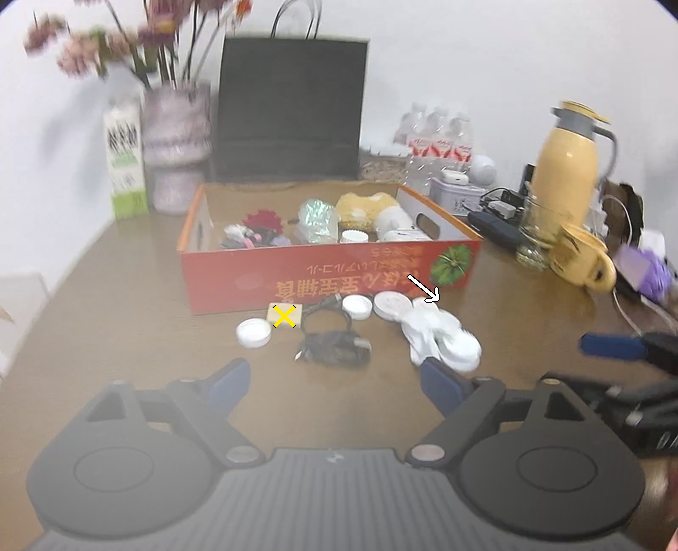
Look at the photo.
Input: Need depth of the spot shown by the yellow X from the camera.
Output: 29.0 centimetres.
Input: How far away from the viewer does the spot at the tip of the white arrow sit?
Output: 35.7 centimetres.
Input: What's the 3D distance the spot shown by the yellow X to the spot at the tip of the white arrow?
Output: 18.0 centimetres.
